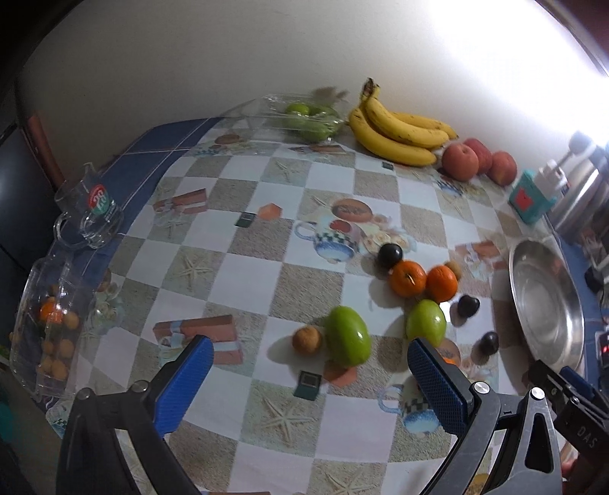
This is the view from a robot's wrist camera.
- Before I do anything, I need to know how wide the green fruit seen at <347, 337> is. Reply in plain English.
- To grasp the green fruit seen at <347, 337>, the gripper must open about 35mm.
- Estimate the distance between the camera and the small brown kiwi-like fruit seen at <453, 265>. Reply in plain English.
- Relative to the camera, the small brown kiwi-like fruit seen at <453, 265> sits at a depth of 226mm.
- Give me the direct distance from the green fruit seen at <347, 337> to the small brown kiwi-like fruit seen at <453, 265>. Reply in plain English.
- The direct distance between the green fruit seen at <347, 337> and the small brown kiwi-like fruit seen at <453, 265> works out to 152mm.
